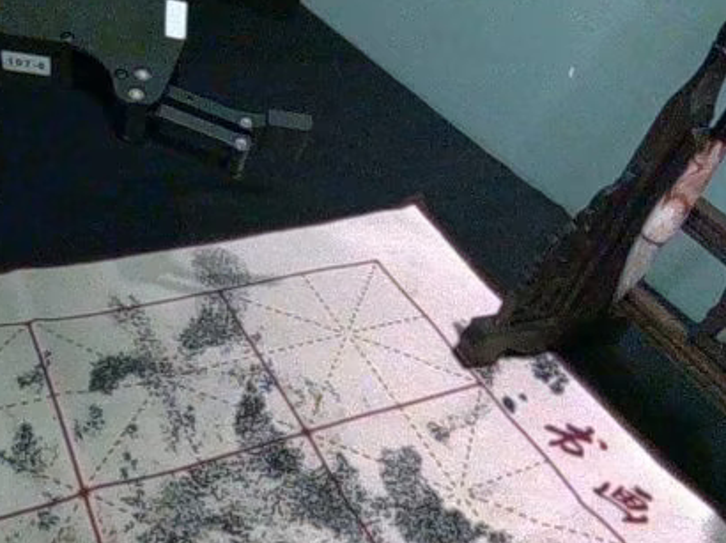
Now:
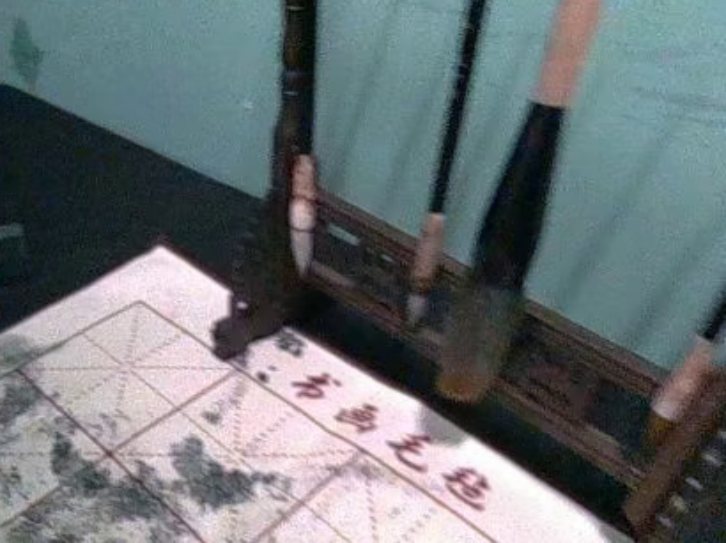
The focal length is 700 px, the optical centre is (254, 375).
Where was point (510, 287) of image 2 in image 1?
out of view
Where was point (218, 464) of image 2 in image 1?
[437, 495]
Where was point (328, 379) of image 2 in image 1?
[592, 436]
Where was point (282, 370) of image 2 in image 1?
[535, 404]
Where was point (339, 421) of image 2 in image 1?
[600, 497]
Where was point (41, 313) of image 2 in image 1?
[262, 237]
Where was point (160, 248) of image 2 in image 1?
[413, 207]
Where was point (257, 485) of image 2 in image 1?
[481, 541]
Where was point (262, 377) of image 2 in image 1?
[510, 405]
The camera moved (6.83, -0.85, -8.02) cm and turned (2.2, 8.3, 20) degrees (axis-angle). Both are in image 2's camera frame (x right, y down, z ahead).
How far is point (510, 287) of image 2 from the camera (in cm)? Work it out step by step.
In image 1: out of view, so can't triangulate
Depth: about 28.1 cm
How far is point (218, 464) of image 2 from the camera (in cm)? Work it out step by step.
In image 1: (437, 495)
Lens distortion: small
Without the rotation = (437, 495) rotated by (-2.2, -8.3, -20) degrees = (368, 467)
Parallax in x = 368 - 218 = 150 px
Pixels from centre = 368 - 254 = 114 px
Depth = (focal length * move right - pixels from centre * move ahead) / parallax = (700 * 6.83 - 114 * (-8.02)) / 150 = (4781 - (-914.28)) / 150 = 5695.28 / 150 = 38.0 cm
